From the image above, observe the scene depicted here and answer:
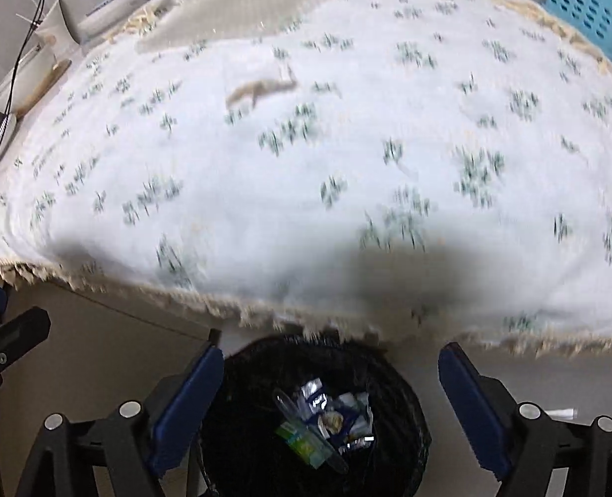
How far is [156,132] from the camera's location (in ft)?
0.71

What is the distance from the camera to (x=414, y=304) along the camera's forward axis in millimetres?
143

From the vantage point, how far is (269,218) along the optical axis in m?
0.16

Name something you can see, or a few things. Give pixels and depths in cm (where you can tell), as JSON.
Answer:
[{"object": "blue snack wrapper", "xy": [341, 419], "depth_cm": 46.1}, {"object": "clear plastic tube", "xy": [312, 432]}]

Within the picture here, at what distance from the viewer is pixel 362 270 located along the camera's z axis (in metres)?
0.14

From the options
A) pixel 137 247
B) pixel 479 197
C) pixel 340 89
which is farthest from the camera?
pixel 340 89

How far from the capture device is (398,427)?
342 millimetres

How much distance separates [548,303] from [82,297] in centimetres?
61.7

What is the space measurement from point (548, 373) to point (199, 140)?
1152 millimetres

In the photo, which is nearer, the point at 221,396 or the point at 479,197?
the point at 479,197

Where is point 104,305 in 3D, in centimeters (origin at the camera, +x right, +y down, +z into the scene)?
(-39.3, 10.3, 49.0)

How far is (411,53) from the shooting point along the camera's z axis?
0.21 meters

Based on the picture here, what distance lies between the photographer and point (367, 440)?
440 millimetres

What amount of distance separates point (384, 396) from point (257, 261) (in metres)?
0.31

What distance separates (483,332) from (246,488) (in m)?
0.36

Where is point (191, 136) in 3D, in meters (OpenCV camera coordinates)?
(-0.086, -0.084, 0.205)

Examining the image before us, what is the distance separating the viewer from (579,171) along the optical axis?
0.15m

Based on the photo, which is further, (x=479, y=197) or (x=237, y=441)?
(x=237, y=441)
